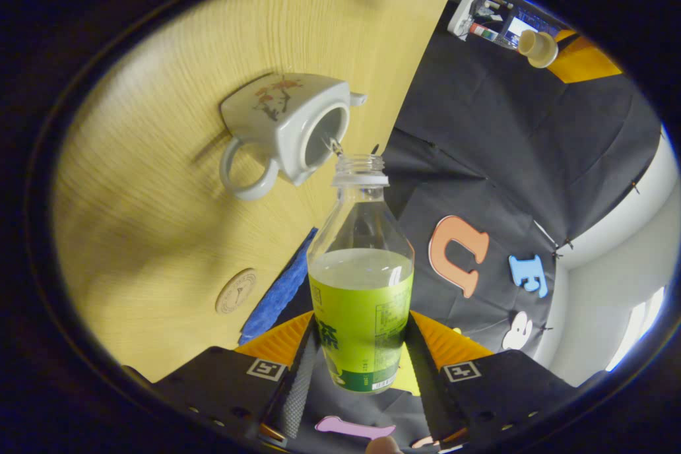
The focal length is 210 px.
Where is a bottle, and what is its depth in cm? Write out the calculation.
Location: (359, 257)
Edge pixels: (308, 272), (412, 274)
Apparent size = √((412 - 308)² + (274 - 272)²) = 104 px
Physical size ≈ 5.4 cm
Distance from the camera = focal length · physical size / apparent size = 210 · 5.4 / 104 = 10.9 cm
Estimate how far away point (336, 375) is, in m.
0.114
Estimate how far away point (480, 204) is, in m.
0.933
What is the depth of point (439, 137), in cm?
92.5
